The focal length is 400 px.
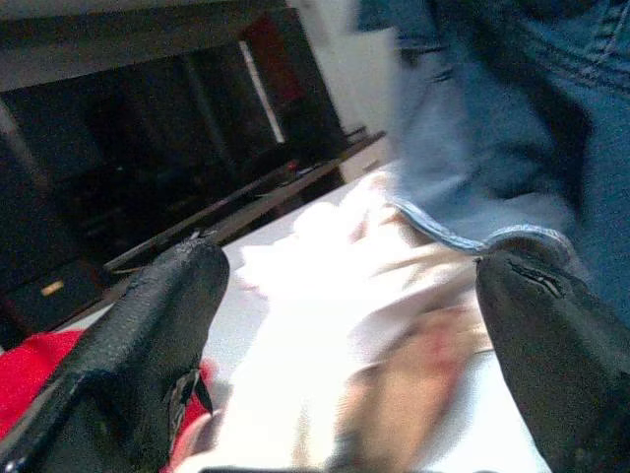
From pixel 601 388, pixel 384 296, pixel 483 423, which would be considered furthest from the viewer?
pixel 384 296

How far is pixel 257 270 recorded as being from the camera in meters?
0.51

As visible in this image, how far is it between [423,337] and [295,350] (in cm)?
8.7

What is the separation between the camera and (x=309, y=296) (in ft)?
1.15

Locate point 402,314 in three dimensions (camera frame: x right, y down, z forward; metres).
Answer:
(0.053, 0.050, 0.256)

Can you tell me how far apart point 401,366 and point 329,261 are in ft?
0.64

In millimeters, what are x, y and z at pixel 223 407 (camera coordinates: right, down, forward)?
(-59, 105, 246)

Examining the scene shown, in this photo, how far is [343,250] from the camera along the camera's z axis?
41.4 centimetres

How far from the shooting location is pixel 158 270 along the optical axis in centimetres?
7.9

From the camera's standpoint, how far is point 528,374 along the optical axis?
0.08 m

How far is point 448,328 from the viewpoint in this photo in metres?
0.24

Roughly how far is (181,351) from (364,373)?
6.53 inches

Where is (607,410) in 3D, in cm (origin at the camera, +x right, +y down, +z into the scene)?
(4.4, 2.6, 6.1)

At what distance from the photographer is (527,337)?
0.08 metres

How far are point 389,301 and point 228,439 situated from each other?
123 millimetres

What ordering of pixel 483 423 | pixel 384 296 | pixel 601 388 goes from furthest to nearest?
pixel 384 296 > pixel 483 423 > pixel 601 388

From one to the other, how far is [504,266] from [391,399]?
5.42 inches

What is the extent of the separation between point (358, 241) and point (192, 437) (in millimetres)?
250

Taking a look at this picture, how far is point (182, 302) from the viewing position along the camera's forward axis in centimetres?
7.5

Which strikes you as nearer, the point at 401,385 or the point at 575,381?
the point at 575,381

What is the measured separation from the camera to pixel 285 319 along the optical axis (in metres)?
0.33

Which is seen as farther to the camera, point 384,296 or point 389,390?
point 384,296

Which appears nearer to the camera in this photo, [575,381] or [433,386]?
[575,381]
